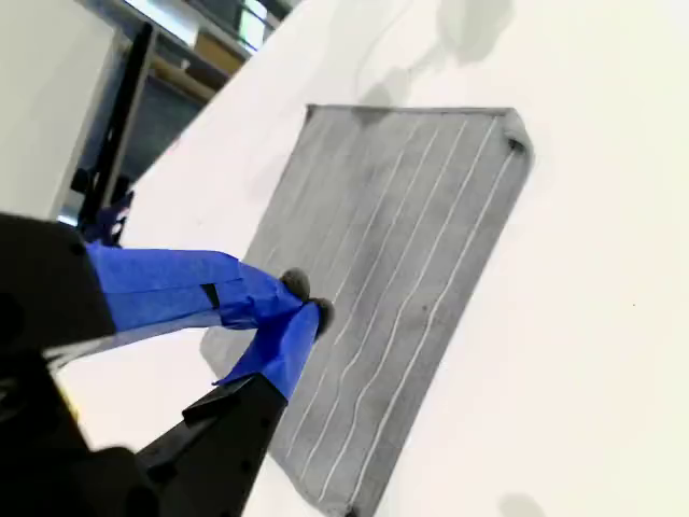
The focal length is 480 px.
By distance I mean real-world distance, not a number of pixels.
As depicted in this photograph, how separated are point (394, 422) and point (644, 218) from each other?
169 millimetres

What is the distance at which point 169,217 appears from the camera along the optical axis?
22.90 inches

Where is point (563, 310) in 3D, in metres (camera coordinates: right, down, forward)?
(0.106, 0.026, 0.240)

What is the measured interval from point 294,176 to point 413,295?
18.3 centimetres

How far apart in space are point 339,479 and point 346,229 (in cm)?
16.6

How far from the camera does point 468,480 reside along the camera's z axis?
0.813 ft

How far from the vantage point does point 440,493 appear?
0.256 m

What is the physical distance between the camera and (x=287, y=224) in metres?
0.409

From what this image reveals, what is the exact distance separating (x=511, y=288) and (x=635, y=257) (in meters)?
0.059

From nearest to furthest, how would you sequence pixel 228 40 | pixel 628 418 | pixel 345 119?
pixel 628 418 < pixel 345 119 < pixel 228 40

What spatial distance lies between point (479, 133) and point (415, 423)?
17.9 cm

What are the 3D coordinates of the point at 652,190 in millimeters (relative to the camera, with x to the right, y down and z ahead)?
(143, -32, 229)

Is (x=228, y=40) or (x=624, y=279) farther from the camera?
(x=228, y=40)

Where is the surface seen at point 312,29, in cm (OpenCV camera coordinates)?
(-3.6, -23.0, 49.2)

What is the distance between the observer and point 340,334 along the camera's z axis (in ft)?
1.077

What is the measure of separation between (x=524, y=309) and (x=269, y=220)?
0.816ft

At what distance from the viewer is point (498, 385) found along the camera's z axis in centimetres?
25.0

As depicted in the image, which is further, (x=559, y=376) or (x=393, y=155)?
(x=393, y=155)

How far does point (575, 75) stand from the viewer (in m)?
0.276

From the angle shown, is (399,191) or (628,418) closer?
(628,418)

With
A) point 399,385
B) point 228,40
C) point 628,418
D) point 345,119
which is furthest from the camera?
point 228,40

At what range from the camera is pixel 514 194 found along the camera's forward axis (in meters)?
0.274

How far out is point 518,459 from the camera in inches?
9.24
